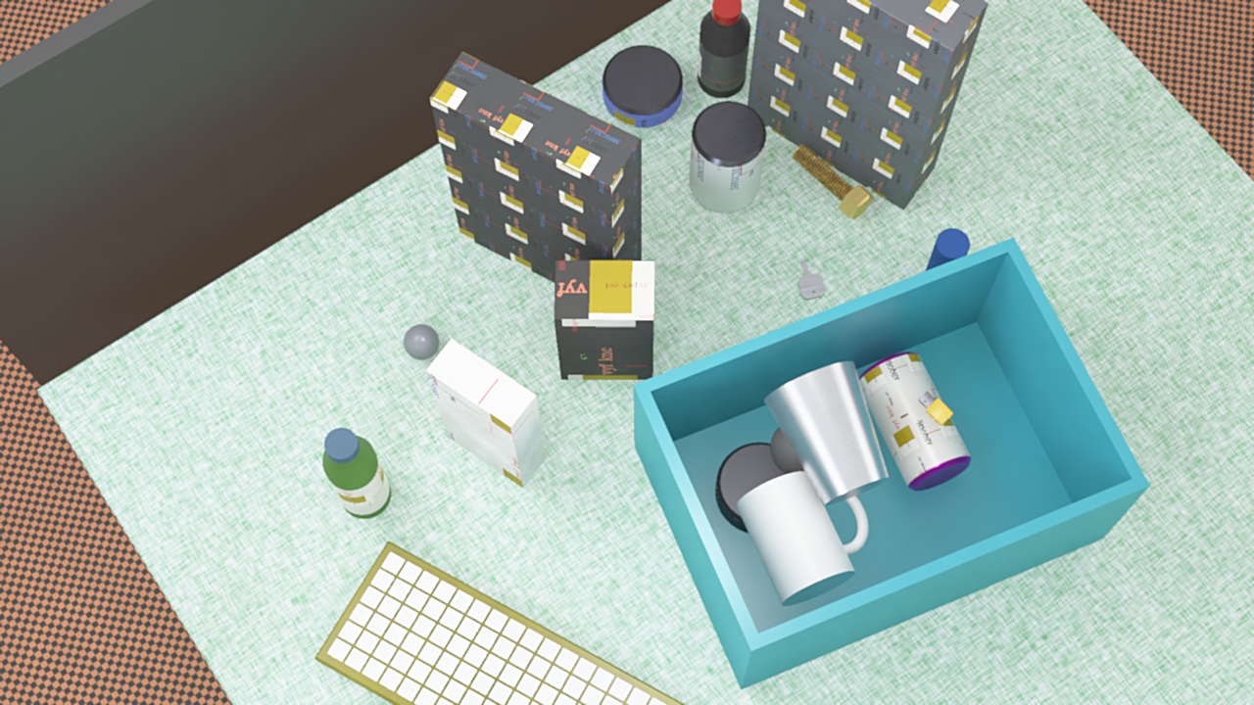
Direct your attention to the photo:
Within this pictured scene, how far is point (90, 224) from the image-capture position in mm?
1789

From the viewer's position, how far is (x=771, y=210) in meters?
1.83

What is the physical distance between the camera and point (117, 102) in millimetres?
1655

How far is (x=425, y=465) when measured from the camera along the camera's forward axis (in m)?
1.73

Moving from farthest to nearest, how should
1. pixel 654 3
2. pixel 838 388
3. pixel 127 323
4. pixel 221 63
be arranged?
pixel 654 3 → pixel 127 323 → pixel 221 63 → pixel 838 388

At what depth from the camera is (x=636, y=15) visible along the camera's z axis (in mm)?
2143

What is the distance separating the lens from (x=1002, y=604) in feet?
5.50

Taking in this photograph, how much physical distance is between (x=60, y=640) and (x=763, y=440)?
4.193 feet

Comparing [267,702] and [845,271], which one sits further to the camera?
[845,271]

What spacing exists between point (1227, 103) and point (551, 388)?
1.56m

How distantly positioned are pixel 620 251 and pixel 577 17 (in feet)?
1.59

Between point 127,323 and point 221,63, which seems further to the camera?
point 127,323

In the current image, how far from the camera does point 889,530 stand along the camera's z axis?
1.70 meters

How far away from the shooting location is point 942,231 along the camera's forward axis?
174.1cm

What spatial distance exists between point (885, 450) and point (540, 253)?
391 millimetres

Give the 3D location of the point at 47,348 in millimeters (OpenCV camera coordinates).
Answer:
(-632, -5, 1928)

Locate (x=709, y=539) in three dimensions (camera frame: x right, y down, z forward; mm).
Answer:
(71, 161, 1528)
